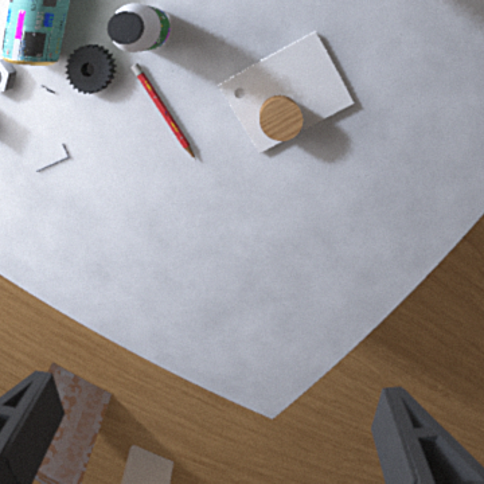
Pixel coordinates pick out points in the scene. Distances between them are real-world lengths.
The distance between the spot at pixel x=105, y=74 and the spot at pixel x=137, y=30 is 11 centimetres.
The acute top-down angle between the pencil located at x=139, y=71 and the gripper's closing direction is 59°.
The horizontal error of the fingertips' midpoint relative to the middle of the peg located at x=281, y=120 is 4 centimetres.
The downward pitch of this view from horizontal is 62°.
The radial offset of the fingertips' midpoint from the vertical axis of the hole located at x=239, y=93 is 4 centimetres.
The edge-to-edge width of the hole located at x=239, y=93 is 1 centimetre.
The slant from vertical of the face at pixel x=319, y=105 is 90°.
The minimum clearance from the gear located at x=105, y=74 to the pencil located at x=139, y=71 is 2 centimetres.
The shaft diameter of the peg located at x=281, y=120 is 4 centimetres.
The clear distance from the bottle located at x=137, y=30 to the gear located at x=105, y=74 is 3 centimetres.
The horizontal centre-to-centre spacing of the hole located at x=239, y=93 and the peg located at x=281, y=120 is 5 centimetres.
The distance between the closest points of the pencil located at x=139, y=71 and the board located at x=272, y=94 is 6 centimetres.
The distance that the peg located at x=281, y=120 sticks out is 3 centimetres.
